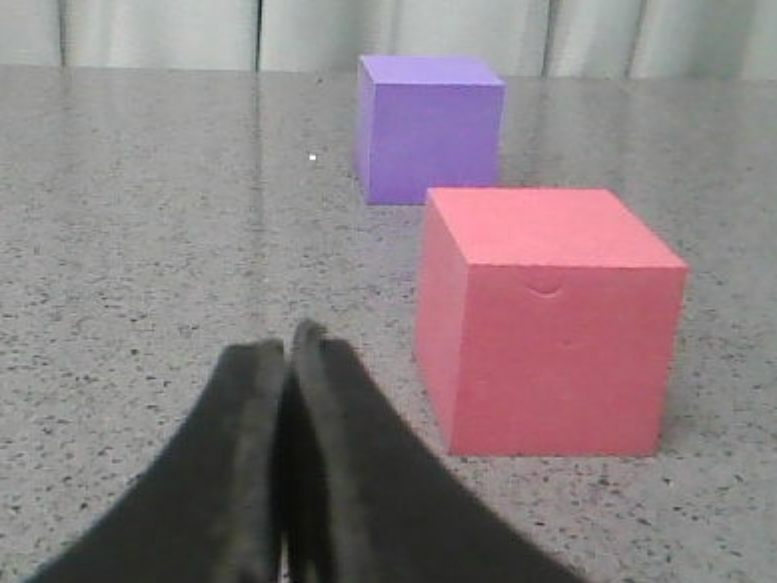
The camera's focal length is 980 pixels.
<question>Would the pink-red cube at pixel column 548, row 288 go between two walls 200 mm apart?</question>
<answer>yep</answer>
